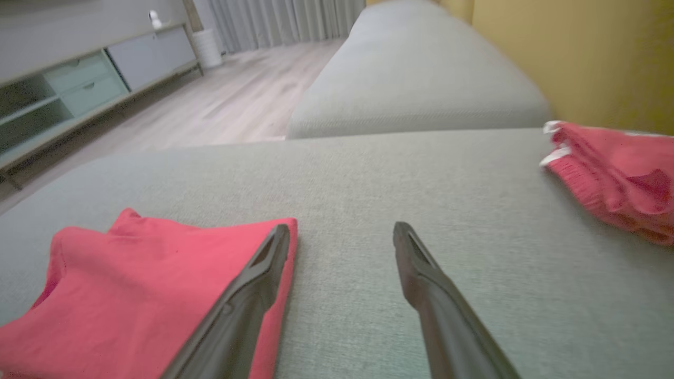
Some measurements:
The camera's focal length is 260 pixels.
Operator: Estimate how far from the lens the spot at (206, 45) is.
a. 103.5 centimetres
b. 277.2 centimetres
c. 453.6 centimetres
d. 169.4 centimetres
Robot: b. 277.2 centimetres
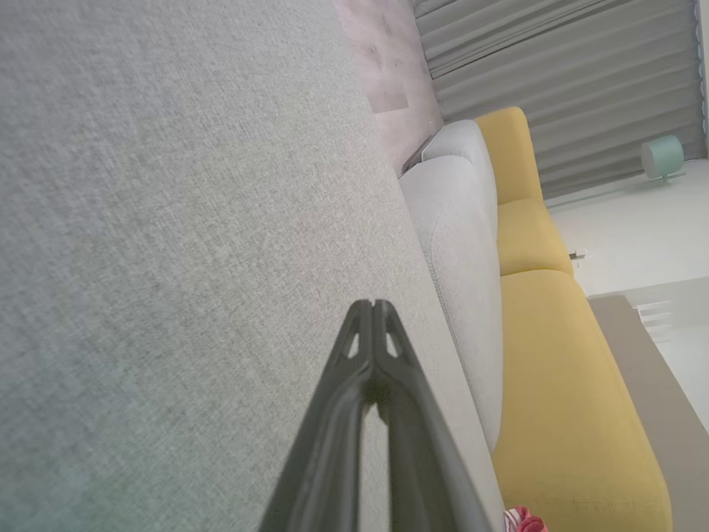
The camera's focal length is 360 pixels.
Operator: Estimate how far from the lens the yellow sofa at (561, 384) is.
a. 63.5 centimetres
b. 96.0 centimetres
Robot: b. 96.0 centimetres
